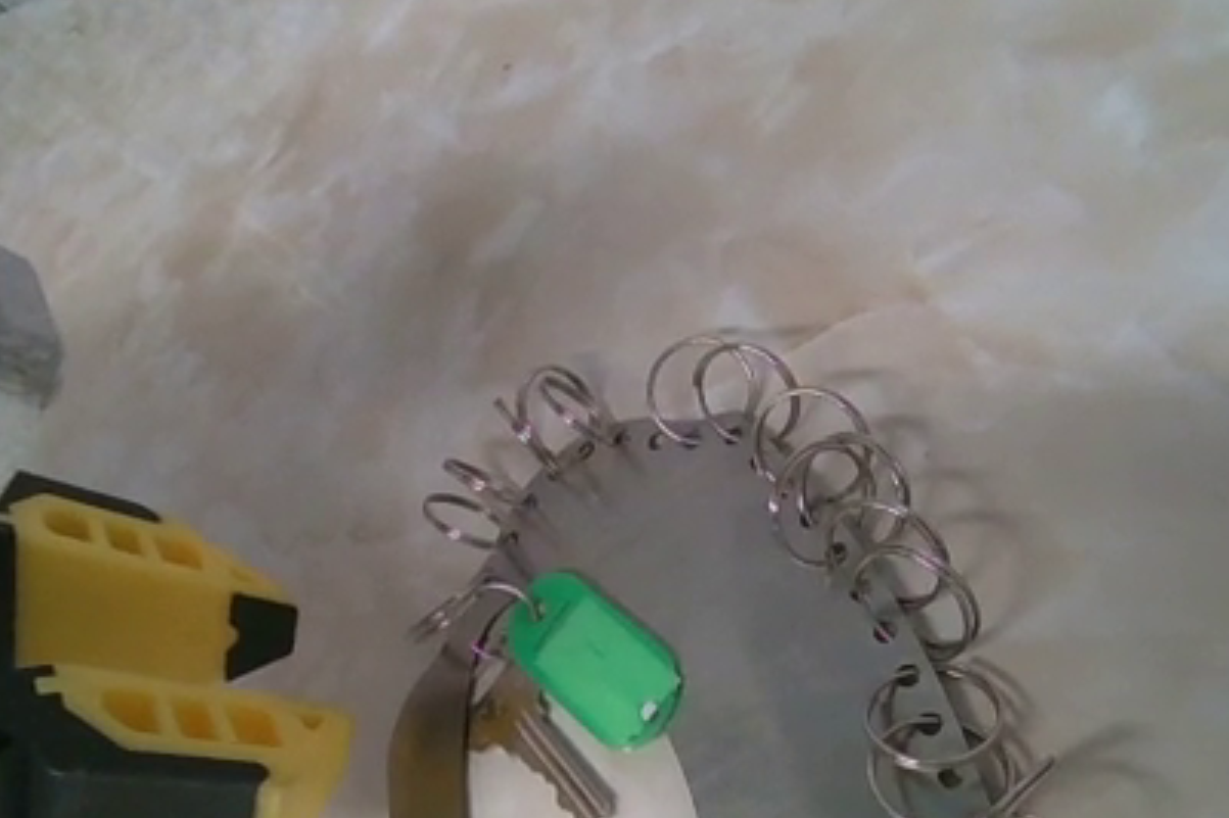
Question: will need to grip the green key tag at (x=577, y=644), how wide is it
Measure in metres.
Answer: It measures about 0.022 m.

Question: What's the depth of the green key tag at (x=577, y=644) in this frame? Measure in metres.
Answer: Around 0.248 m.

